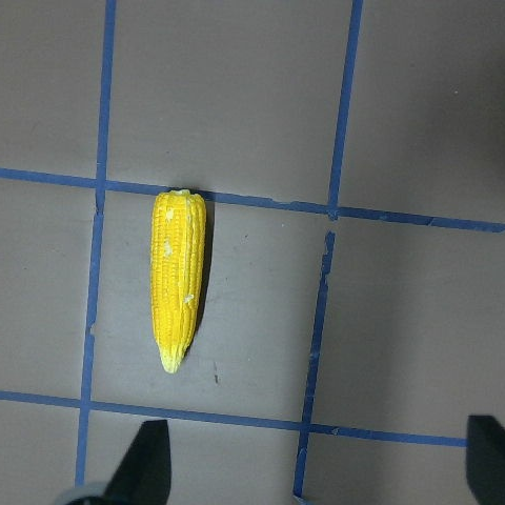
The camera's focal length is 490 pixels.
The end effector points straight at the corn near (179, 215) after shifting 10.5 cm to the left and 6.2 cm up.
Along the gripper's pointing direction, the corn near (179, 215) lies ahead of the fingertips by 30.9 cm.
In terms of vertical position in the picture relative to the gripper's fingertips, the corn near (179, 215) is further up.
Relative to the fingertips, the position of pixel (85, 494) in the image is lower.
